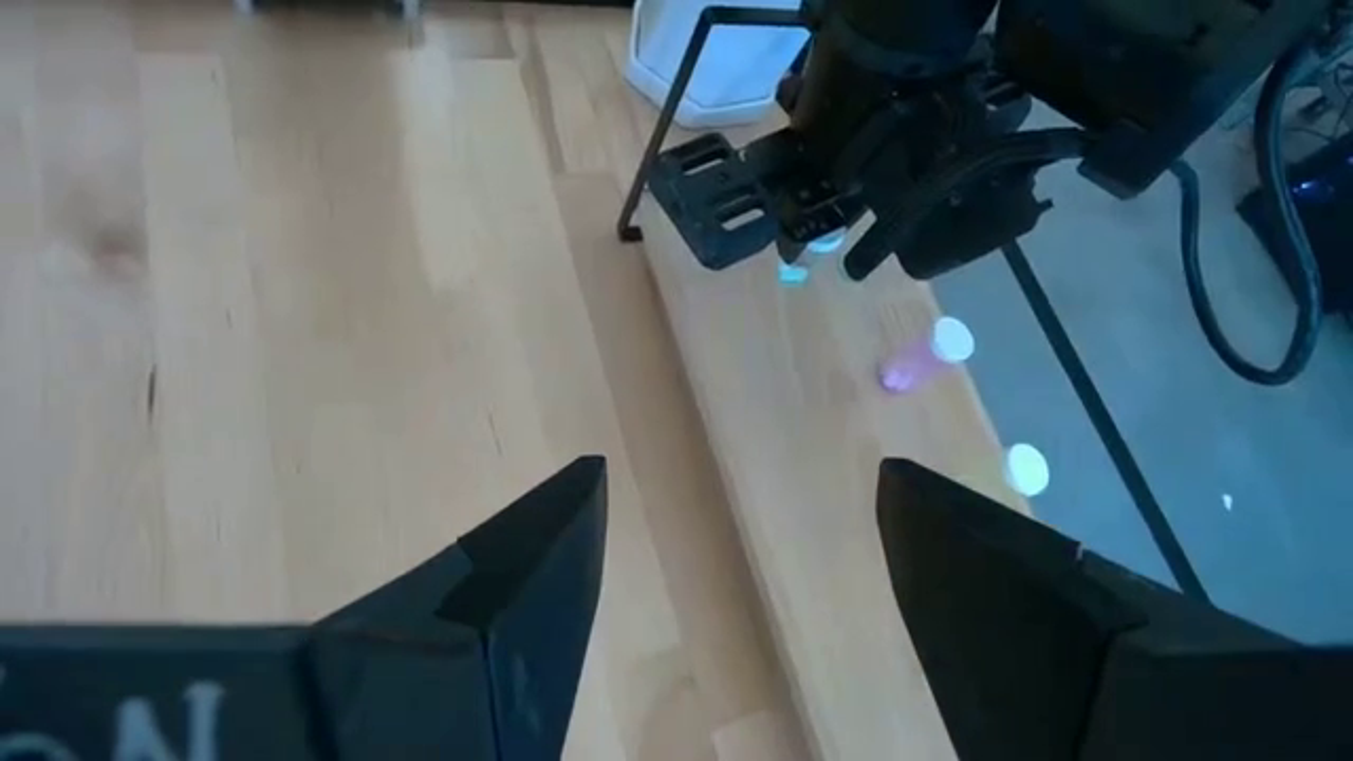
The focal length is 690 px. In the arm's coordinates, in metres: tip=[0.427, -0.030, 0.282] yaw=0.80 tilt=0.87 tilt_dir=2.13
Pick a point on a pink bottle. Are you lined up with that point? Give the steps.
Pink bottle: at (941, 351)
Spot straight below the gripper: (541, 650)
Error right in the image ≈ 0.199 m
Error up in the image ≈ 0.154 m
Image right, in the arm's axes = (cos(yaw), sin(yaw)) = (cos(0.80), sin(0.80)) = (0.697, 0.717)
Image up, in the arm's axes = (-sin(yaw), cos(yaw)) = (-0.717, 0.697)
Move = error right * image right + error up * image up = 0.199 * (0.697, 0.717) + 0.154 * (-0.717, 0.697) = (0.028, 0.250) m
Target = tip + move = (0.427, -0.030) + (0.028, 0.250) = (0.455, 0.220) m
Length of the move = sqrt(0.028^2 + 0.250^2) = 0.252 m
Lined up (within 0.02 m)? 0.252 >= 0.02, so no
